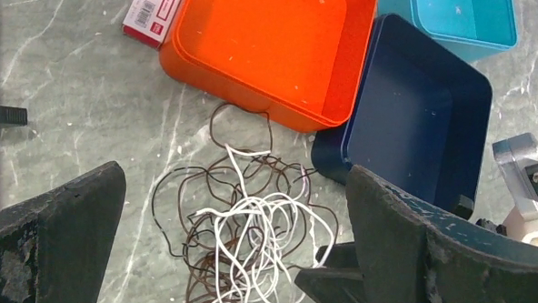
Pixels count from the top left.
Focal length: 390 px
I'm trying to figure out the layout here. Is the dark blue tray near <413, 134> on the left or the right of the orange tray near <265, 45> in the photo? Right
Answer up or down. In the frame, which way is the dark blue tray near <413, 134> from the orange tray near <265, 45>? Down
